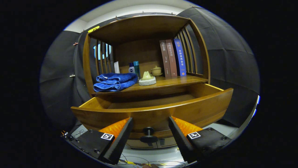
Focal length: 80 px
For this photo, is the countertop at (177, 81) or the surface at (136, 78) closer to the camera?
countertop at (177, 81)
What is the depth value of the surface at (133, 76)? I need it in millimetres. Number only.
371
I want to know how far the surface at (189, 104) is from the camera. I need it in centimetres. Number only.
13
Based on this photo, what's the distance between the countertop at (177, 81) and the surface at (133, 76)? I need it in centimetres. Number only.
21
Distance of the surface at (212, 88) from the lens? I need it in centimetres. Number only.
22
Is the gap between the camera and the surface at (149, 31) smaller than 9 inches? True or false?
False.
